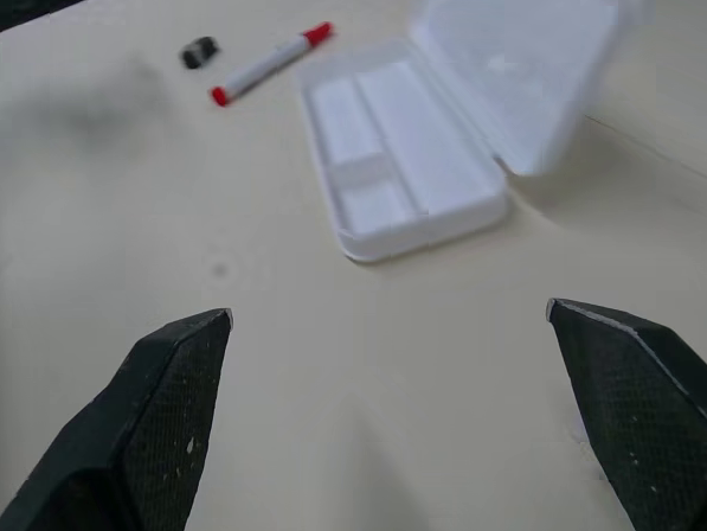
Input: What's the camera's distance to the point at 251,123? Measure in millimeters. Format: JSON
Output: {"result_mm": 330}
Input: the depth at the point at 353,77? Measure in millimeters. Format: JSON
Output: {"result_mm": 348}
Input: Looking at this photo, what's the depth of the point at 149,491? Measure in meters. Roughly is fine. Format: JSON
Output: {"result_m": 0.06}
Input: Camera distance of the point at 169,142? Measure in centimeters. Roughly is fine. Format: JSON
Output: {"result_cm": 34}
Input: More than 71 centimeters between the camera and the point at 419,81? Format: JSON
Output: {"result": false}
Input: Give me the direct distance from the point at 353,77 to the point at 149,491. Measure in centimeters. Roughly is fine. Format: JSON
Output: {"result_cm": 34}
